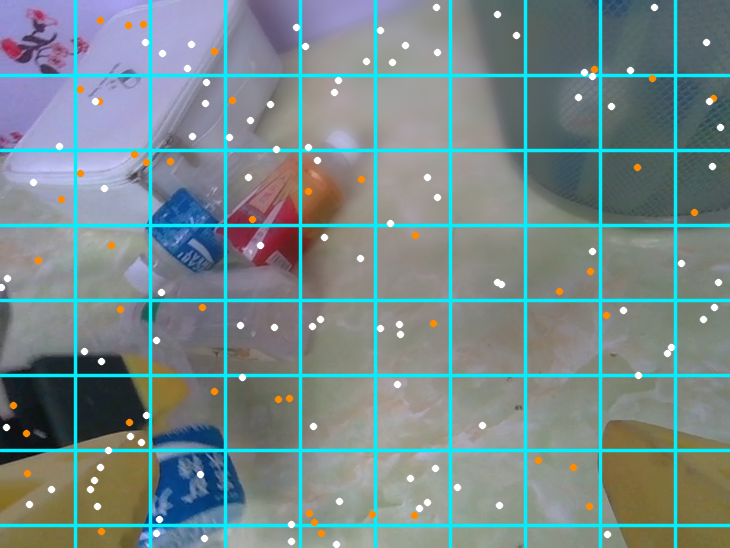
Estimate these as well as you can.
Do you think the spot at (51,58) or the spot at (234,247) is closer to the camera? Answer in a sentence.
Out of the spot at (51,58) and the spot at (234,247), closest to the camera is the spot at (234,247).
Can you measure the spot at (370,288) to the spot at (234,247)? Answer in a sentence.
The 3D distance between the spot at (370,288) and the spot at (234,247) comes to 0.104 meters.
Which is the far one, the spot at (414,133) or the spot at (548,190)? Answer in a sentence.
When the spot at (414,133) and the spot at (548,190) are compared by camera distance, the farther is the spot at (414,133).
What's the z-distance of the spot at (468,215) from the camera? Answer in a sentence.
Seen from the camera, the spot at (468,215) lies at a depth of 0.333 meters.
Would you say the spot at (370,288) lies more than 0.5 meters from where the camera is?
Nope
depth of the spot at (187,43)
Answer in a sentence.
The estimated depth of the spot at (187,43) from the camera is 0.427 meters.
